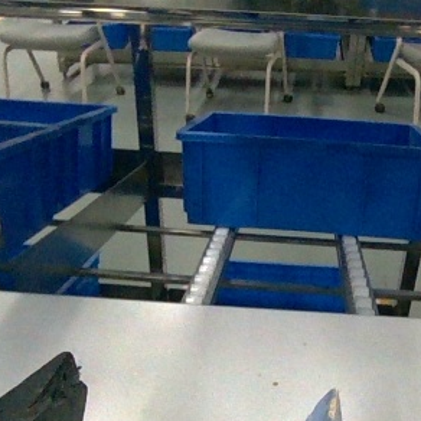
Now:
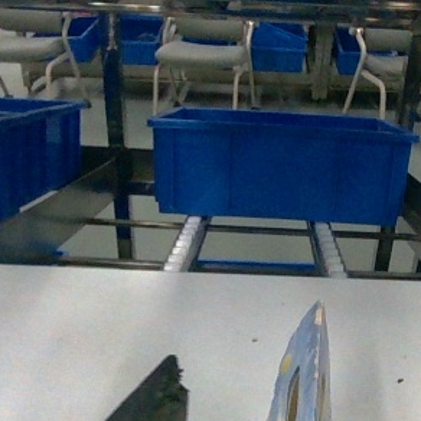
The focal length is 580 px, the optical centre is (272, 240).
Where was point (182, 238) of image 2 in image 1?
[209, 254]
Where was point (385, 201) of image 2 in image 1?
[414, 216]
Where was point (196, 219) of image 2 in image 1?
[224, 232]
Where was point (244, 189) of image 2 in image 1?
[272, 202]
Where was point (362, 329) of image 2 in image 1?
[383, 373]
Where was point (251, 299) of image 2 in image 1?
[273, 336]
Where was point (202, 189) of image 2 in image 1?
[230, 201]
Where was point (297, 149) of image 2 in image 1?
[326, 163]
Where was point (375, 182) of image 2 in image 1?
[404, 197]
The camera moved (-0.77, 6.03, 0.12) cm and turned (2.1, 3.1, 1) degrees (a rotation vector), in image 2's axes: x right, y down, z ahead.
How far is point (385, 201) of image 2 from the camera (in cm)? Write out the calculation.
In image 1: (414, 216)
Lens distortion: small
Without the rotation = (414, 216) rotated by (-2.1, -3.1, -1) degrees = (381, 235)
Parallax in y = 235 - 201 = 34 px
Pixels from centre = 235 - 240 = -5 px
Depth = (focal length * move down - pixels from centre * move ahead) / parallax = (580 * 6.03 - (-5) * 0.12) / 34 = (3497.4 - (-0.6)) / 34 = 3498 / 34 = 102.9 cm
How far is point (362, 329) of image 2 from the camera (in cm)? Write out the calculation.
In image 1: (383, 373)
Lens distortion: small
Without the rotation = (383, 373) rotated by (-2.1, -3.1, -1) degrees = (354, 393)
Parallax in y = 393 - 329 = 64 px
Pixels from centre = 393 - 240 = 153 px
Depth = (focal length * move down - pixels from centre * move ahead) / parallax = (580 * 6.03 - 153 * 0.12) / 64 = (3497.4 - 18.36) / 64 = 3479.04 / 64 = 54.4 cm
